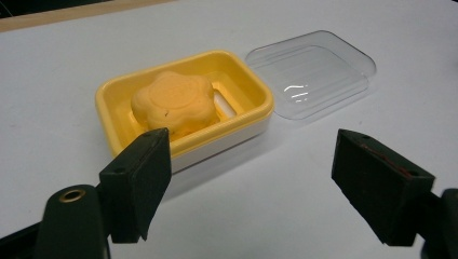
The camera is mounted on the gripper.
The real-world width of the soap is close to 6.2 cm.
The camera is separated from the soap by 16.5 cm.
